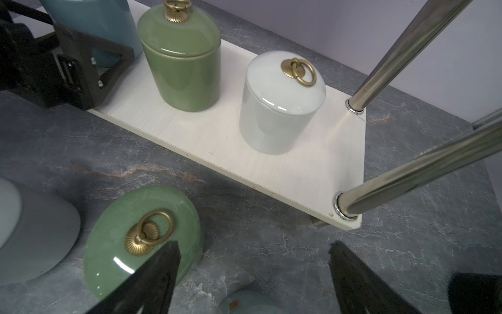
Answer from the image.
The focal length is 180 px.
Q: Should I advise someone starting from the glossy white ceramic canister at pixel <285, 94> to search to the right in the image for the pale blue canister at pixel <102, 17>?
A: no
Q: Suppose the camera were aimed squarely at the pale blue canister at pixel <102, 17>. Which way, right or left, should it pan to center the glossy white ceramic canister at pixel <285, 94>?
A: right
